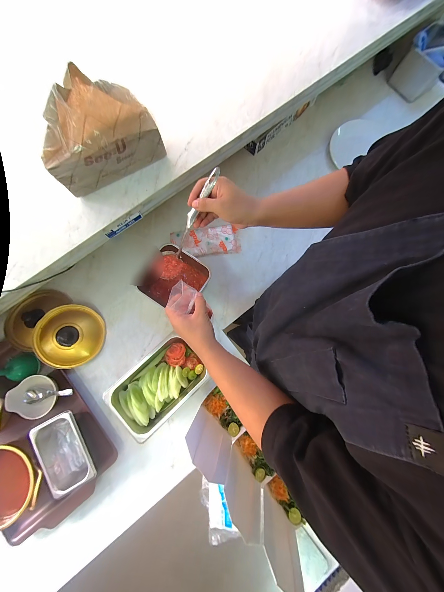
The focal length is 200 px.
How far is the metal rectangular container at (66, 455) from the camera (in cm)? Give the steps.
Opposite edges: (48, 419), (76, 488)
Real size ≈ 19.2 cm
Apparent size = sqrt((76 - 48)^2 + (488 - 419)^2) = 74 px
Distance from the camera = focal length * real size / apparent size = 200 * 19.2 / 74 = 51.9 cm
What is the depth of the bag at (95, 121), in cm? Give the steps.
Opposite edges: (68, 63), (162, 158)
Real size ≈ 25.4 cm
Apparent size = sqrt((162 - 68)^2 + (158 - 63)^2) = 134 px
Distance from the camera = focal length * real size / apparent size = 200 * 25.4 / 134 = 37.9 cm
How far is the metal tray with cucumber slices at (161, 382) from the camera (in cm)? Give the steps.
Opposite edges: (120, 420), (194, 354)
Real size ≈ 27.3 cm
Apparent size = sqrt((194 - 120)^2 + (420 - 354)^2) = 99 px
Distance from the camera = focal length * real size / apparent size = 200 * 27.3 / 99 = 55.2 cm
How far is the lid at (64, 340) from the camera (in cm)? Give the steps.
Opposite edges: (32, 336), (106, 336)
Real size ≈ 20.9 cm
Apparent size = 106 - 32 = 74 px
Distance from the camera = focal length * real size / apparent size = 200 * 20.9 / 74 = 56.5 cm
